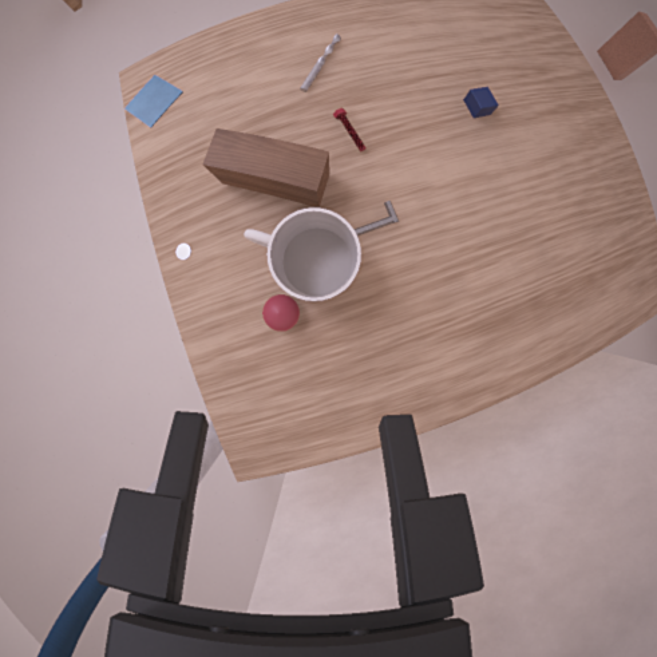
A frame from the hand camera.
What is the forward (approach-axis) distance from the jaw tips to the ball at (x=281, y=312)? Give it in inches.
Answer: 9 in
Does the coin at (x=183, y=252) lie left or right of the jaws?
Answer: left
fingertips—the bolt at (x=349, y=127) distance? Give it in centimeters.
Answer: 38 cm
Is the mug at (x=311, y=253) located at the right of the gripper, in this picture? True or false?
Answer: true
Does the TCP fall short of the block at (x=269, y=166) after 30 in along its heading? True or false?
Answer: false
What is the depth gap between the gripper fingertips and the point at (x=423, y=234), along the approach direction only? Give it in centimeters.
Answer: 29 cm
